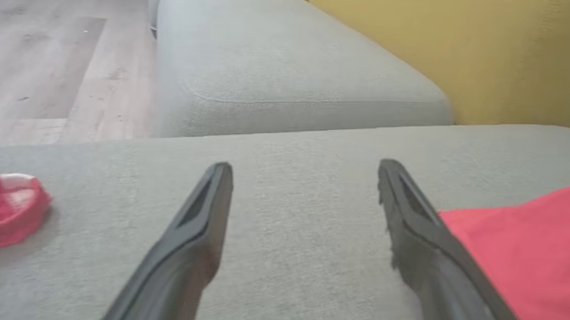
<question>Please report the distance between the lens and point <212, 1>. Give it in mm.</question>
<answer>1109 millimetres.</answer>
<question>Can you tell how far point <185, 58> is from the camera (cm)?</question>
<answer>72.9 centimetres.</answer>
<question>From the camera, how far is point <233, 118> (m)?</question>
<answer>0.611 metres.</answer>
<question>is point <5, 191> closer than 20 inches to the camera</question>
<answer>Yep.</answer>
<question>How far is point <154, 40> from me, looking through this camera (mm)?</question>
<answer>1937 millimetres.</answer>
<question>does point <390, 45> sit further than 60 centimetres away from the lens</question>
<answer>Yep.</answer>
